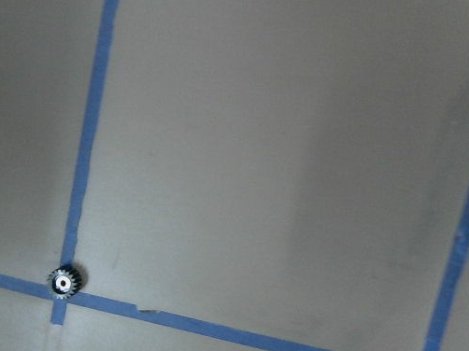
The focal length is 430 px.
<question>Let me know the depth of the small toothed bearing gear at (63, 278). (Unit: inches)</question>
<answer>about 11.8 inches</answer>
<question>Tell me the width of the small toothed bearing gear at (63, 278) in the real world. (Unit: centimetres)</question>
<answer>about 2.2 centimetres</answer>
